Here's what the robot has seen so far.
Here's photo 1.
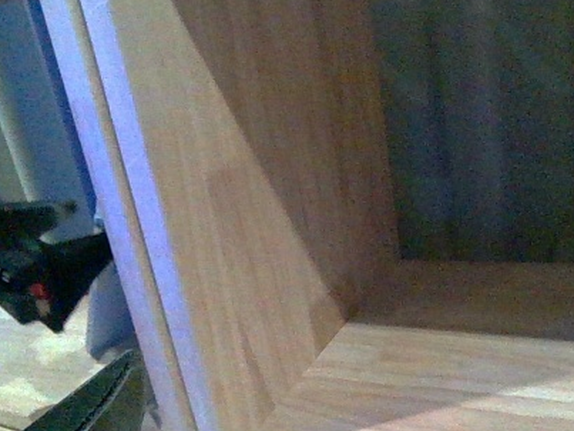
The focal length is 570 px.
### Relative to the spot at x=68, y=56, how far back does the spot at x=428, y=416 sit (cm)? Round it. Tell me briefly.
Roughly 7 centimeters farther from the camera.

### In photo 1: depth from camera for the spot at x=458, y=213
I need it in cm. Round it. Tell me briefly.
Estimated at 60 centimeters.

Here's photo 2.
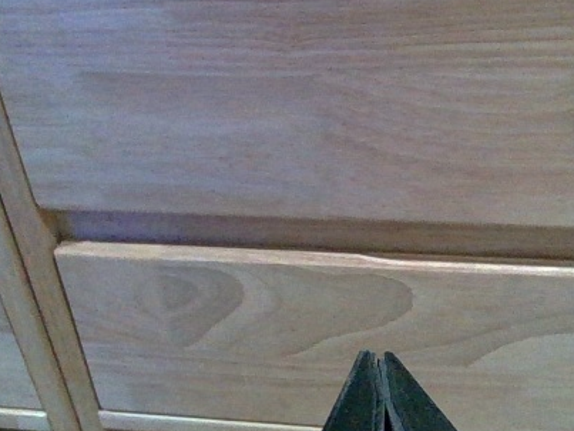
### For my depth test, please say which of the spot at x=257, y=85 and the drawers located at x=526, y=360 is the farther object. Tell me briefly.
The drawers located at x=526, y=360 is more distant.

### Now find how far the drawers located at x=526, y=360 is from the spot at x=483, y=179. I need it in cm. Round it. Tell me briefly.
Approximately 13 centimeters.

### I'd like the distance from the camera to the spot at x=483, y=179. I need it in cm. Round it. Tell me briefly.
Roughly 29 centimeters.

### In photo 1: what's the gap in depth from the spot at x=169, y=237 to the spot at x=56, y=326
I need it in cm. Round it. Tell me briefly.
Just about 8 centimeters.

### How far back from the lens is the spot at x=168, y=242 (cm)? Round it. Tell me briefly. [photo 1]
That's 29 centimeters.

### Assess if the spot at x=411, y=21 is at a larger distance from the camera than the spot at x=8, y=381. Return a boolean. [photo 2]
false

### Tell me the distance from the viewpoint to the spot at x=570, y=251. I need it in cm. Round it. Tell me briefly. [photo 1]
Around 56 centimeters.

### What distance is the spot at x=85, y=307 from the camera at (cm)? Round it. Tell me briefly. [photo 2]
It's about 38 centimeters away.

